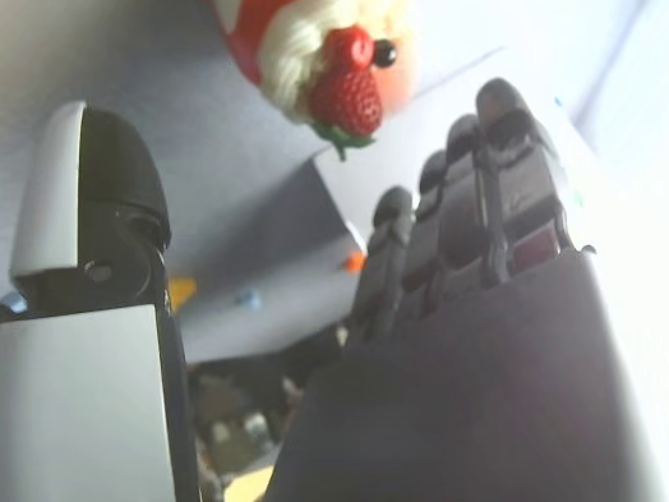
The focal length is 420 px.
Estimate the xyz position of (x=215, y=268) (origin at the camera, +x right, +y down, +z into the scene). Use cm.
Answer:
(-9.9, 1.5, 36.8)

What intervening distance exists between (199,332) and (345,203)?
0.34 meters

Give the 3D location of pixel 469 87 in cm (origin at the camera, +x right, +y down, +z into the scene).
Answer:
(8.2, -9.9, 24.7)

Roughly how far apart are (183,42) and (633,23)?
0.32 meters

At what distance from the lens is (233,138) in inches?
8.82

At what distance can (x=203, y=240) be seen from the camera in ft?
1.03

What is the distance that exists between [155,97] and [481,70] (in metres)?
0.18

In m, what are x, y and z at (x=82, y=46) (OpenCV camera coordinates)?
(-0.083, -0.068, 0.149)

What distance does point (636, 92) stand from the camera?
0.33m

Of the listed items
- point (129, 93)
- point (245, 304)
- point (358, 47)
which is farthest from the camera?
point (245, 304)

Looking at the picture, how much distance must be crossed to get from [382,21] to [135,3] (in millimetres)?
80

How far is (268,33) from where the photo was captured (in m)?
0.12

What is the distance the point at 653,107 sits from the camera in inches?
12.52

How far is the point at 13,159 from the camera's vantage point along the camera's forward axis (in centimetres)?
18.1

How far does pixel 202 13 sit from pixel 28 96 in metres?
0.07

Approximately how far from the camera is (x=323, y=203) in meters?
0.34

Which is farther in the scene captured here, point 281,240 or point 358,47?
point 281,240

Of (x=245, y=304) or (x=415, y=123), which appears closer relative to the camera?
(x=415, y=123)

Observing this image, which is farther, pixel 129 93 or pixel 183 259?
pixel 183 259

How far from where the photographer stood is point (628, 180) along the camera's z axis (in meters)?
0.40

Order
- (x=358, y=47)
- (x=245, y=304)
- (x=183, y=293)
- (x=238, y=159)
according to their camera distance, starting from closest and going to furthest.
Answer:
(x=358, y=47)
(x=238, y=159)
(x=183, y=293)
(x=245, y=304)

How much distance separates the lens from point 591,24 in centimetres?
26.8

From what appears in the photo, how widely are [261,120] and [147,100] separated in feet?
0.18
